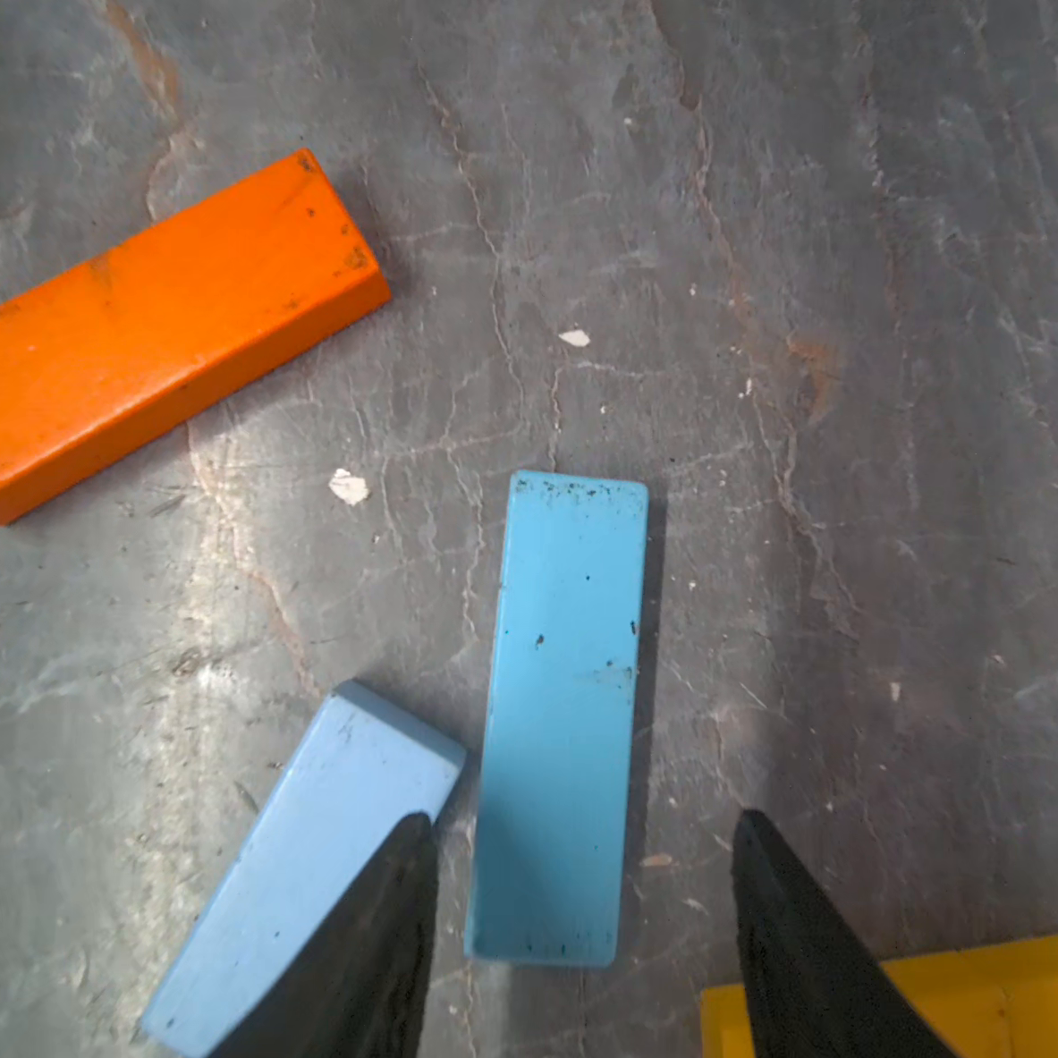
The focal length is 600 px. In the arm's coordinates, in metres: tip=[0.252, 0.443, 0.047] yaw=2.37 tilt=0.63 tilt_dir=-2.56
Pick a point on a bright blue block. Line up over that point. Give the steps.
Bright blue block: pixel (564, 707)
Spot straight below the gripper: (572, 816)
Offset right in the picture: about -0.002 m
Offset up in the picture: about 0.019 m
Picture right, in the arm's axes = (cos(yaw), sin(yaw)) = (cos(2.37), sin(2.37)) = (-0.717, 0.697)
Picture up, in the arm's axes = (-sin(yaw), cos(yaw)) = (-0.697, -0.717)
Move = offset right * picture right + offset up * picture up = -0.002 * (-0.717, 0.697) + 0.019 * (-0.697, -0.717) = (-0.012, -0.015) m
Target = tip + move = (0.252, 0.443) + (-0.012, -0.015) = (0.240, 0.428) m
Length of the move = sqrt((-0.012)^2 + (-0.015)^2) = 0.019 m
Lined up before the move (within 0.02 m)? 0.019 < 0.02, so yes
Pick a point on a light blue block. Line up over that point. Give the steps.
Light blue block: pixel (308, 864)
Spot straight below the gripper: (572, 816)
Offset right in the picture: about -0.048 m
Offset up in the picture: about -0.006 m
Picture right, in the arm's axes = (cos(yaw), sin(yaw)) = (cos(2.37), sin(2.37)) = (-0.717, 0.697)
Picture up, in the arm's axes = (-sin(yaw), cos(yaw)) = (-0.697, -0.717)
Move = offset right * picture right + offset up * picture up = -0.048 * (-0.717, 0.697) + (-0.006) * (-0.697, -0.717) = (0.039, -0.029) m
Target = tip + move = (0.252, 0.443) + (0.039, -0.029) = (0.291, 0.414) m
Length of the move = sqrt(0.039^2 + (-0.029)^2) = 0.049 m
Lined up before the move (within 0.02 m)? 0.049 >= 0.02, so no
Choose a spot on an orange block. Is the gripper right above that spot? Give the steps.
Orange block: pixel (122, 336)
Spot straight below the gripper: (572, 816)
Offset right in the picture: about -0.088 m
Offset up in the picture: about 0.083 m
Picture right, in the arm's axes = (cos(yaw), sin(yaw)) = (cos(2.37), sin(2.37)) = (-0.717, 0.697)
Picture up, in the arm's axes = (-sin(yaw), cos(yaw)) = (-0.697, -0.717)
Move = offset right * picture right + offset up * picture up = -0.088 * (-0.717, 0.697) + 0.083 * (-0.697, -0.717) = (0.005, -0.121) m
Target = tip + move = (0.252, 0.443) + (0.005, -0.121) = (0.257, 0.322) m
Length of the move = sqrt(0.005^2 + (-0.121)^2) = 0.121 m
Lined up (within 0.02 m)? 0.121 >= 0.02, so no
